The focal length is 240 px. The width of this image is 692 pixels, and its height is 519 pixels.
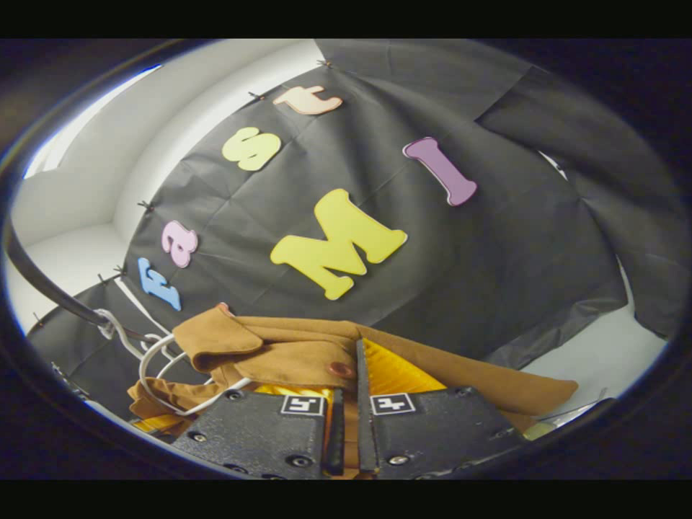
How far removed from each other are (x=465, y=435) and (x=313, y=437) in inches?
1.92

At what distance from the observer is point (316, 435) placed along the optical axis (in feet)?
0.177

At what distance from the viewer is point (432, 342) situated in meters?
0.947

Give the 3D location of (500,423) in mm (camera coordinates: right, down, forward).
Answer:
(54, 60, 48)

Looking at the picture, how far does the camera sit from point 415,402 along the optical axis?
0.226 feet

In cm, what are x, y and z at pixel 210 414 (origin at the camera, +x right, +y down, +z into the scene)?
(-4.9, 6.1, 5.6)

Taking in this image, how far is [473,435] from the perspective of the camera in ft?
0.151

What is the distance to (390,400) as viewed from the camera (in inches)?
2.83

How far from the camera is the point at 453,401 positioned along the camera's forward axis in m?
0.067

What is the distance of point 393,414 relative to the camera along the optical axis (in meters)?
0.063

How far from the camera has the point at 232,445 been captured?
0.043 metres

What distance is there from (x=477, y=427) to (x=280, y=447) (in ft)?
0.209

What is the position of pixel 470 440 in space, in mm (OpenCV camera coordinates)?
(40, 61, 43)

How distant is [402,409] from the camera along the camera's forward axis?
6.5cm
